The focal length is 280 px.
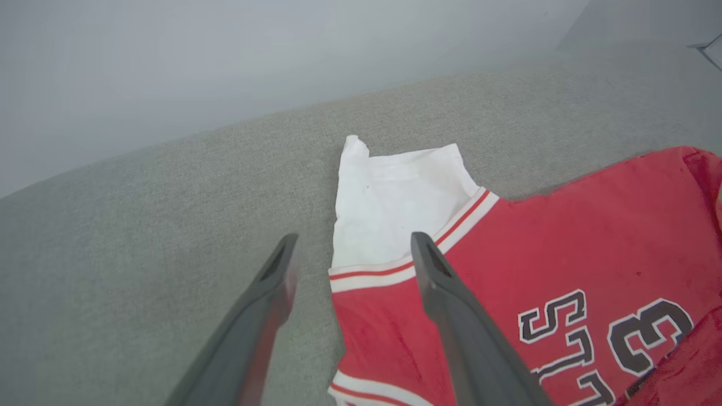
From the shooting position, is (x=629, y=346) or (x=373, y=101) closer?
(x=629, y=346)

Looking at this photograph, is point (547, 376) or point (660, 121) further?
point (660, 121)

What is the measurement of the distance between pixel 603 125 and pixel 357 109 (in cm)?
29.7

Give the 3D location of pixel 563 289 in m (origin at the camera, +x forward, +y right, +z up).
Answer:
(0.228, 0.173, -0.080)

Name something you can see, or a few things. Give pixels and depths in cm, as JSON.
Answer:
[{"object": "garment", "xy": [564, 237], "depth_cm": 24.7}]

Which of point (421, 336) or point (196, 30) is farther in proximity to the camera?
point (196, 30)

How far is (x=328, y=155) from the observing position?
28.5 cm

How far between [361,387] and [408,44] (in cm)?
44.2

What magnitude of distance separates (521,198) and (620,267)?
0.339 ft

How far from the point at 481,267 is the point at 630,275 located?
0.140m

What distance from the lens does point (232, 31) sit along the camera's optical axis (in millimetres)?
343

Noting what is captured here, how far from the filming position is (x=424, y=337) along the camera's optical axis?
0.208 meters

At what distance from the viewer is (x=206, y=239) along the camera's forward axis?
9.71 inches

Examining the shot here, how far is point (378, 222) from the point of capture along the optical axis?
0.809ft

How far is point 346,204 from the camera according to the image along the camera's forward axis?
0.830 feet

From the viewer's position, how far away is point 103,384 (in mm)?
201

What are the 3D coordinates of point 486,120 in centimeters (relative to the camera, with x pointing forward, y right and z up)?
(31.4, 14.6, 8.4)

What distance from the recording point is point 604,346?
0.212 meters
